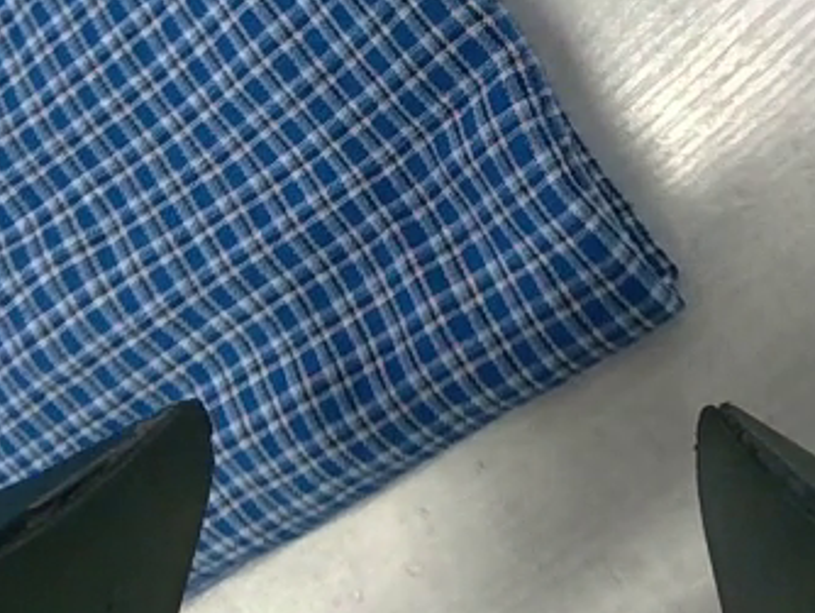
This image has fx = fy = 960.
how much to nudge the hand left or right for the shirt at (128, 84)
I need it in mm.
59 mm to the left
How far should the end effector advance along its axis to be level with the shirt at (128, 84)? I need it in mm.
55 mm
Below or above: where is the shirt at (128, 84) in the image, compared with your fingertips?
above
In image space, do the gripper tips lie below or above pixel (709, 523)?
above
